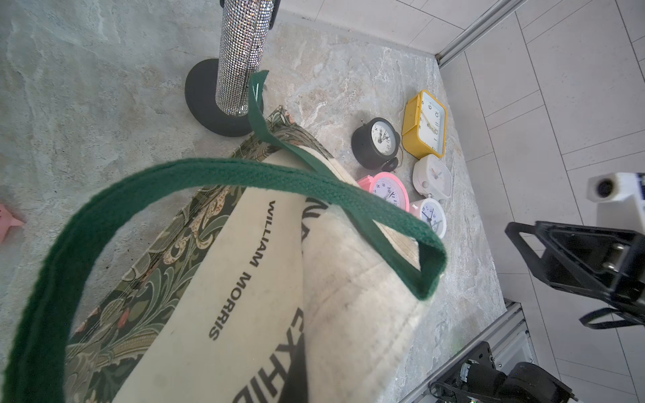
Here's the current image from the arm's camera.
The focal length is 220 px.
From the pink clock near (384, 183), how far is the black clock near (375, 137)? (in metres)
Somewhere around 0.087 m.
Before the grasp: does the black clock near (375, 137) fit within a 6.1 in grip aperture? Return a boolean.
true
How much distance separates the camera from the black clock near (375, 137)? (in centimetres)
About 44.3 cm from the camera.
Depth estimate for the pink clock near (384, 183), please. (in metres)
Maybe 0.447 m.
